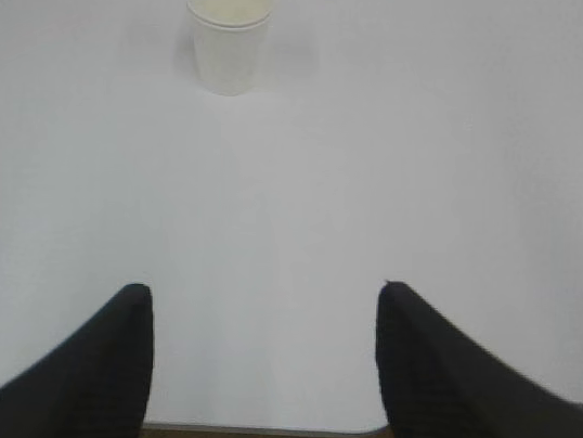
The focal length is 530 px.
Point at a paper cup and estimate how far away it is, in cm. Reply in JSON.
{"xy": [230, 2], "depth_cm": 46.8}
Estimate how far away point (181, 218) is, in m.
0.417
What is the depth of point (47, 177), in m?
0.429
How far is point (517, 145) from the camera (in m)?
0.489
